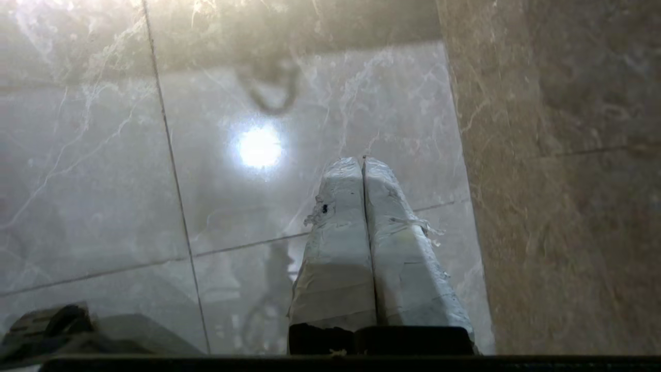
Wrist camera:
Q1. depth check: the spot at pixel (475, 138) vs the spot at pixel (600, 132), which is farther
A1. The spot at pixel (475, 138)

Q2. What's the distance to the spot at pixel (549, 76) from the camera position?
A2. 46 cm

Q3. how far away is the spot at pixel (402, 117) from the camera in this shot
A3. 67 cm

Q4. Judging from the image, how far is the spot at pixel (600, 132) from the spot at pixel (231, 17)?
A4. 61 cm

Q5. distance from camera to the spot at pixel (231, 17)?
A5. 62 cm

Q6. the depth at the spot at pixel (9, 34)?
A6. 55 cm

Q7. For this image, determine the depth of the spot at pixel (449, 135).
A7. 68 cm

